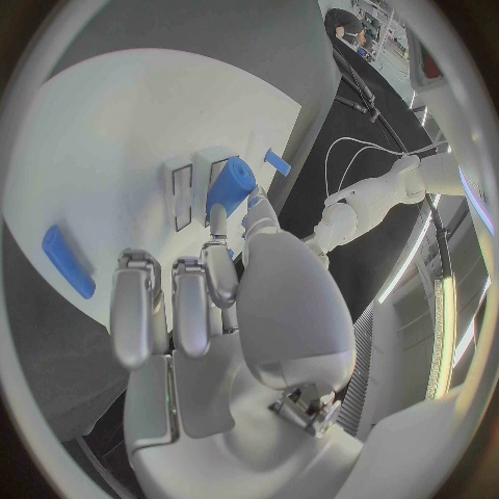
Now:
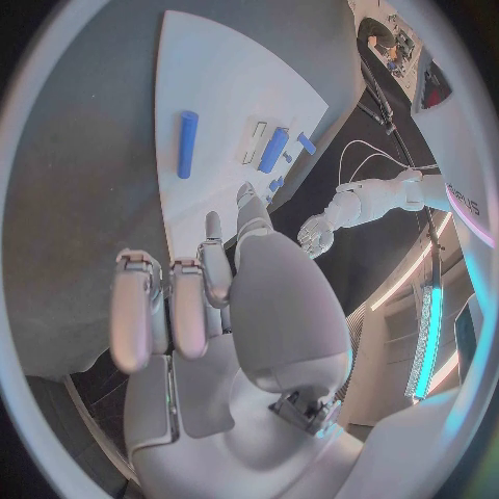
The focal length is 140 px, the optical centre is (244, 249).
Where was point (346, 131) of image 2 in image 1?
[327, 130]
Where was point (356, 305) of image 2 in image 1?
[362, 308]
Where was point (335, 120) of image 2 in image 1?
[312, 120]
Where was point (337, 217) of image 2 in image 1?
[330, 237]
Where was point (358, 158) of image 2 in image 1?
[345, 158]
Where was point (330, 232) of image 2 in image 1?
[323, 255]
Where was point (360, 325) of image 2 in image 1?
[370, 323]
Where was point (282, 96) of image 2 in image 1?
[214, 110]
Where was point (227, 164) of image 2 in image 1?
[156, 239]
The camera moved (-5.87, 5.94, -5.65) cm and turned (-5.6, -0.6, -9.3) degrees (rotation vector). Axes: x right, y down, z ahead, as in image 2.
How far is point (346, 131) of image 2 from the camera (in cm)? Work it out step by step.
Same point in image 1: (327, 130)
Lens distortion: too large to triangulate
Estimated depth ≈ 49.9 cm
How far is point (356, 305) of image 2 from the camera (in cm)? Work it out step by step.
Same point in image 1: (362, 308)
Lens distortion: too large to triangulate
Estimated depth ≈ 89.8 cm
